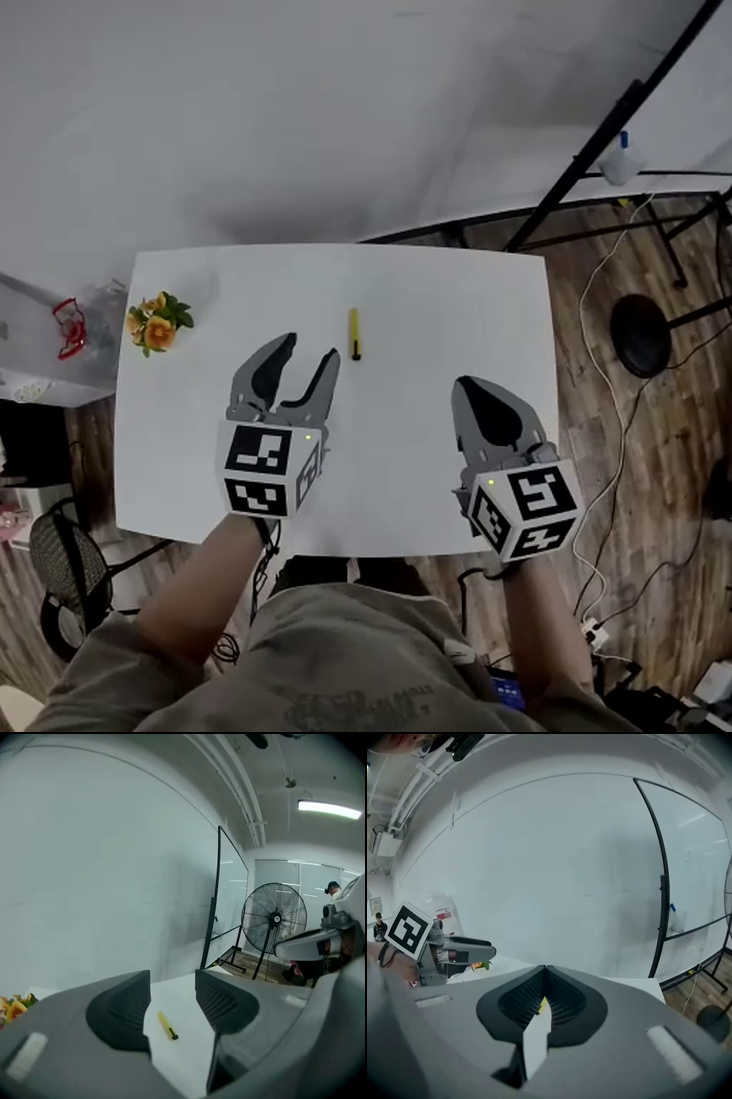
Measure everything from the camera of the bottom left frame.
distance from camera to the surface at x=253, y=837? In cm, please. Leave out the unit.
177.2

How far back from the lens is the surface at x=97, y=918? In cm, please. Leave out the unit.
45.8

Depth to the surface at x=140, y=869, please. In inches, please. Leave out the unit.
23.5

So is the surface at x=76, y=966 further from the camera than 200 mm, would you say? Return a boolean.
true

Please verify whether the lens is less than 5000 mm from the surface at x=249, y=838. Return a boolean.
true

